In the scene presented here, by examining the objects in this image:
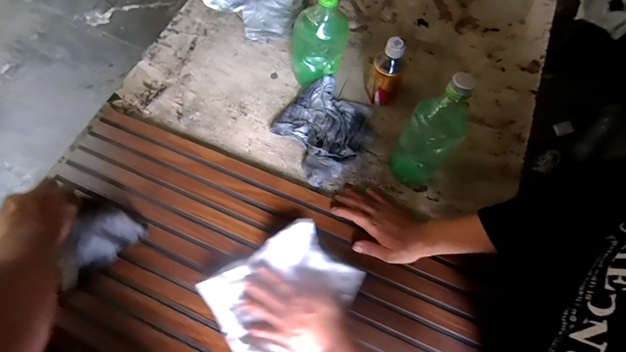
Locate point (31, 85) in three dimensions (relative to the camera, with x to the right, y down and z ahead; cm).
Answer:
(-159.8, -51.1, 174.2)

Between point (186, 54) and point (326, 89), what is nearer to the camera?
point (326, 89)

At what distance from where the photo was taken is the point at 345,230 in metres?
0.499

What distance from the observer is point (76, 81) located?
173.7 cm

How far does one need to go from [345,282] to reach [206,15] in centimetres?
66.0

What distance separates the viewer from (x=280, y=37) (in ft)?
2.211

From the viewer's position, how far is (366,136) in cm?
57.7

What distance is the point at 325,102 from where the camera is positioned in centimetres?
58.2

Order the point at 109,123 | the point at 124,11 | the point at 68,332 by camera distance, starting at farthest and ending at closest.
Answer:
the point at 124,11, the point at 109,123, the point at 68,332

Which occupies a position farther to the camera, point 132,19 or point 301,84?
point 132,19

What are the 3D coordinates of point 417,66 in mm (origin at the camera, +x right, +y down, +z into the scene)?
(220, -230, 644)

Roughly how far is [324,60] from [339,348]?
1.530ft

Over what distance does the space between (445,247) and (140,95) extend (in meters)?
0.632

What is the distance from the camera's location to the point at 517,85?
63.3cm

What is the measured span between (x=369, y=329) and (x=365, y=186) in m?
0.226

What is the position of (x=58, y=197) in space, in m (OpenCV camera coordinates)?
(-0.379, 0.032, 0.456)

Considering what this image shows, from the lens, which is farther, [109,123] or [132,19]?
[132,19]

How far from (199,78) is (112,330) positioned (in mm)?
473

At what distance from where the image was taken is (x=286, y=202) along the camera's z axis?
0.518 m

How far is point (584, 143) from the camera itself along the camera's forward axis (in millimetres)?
1486

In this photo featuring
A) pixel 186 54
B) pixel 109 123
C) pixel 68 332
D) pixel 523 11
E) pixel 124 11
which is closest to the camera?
pixel 68 332

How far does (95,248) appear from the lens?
0.464m

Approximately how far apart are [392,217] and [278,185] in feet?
0.642
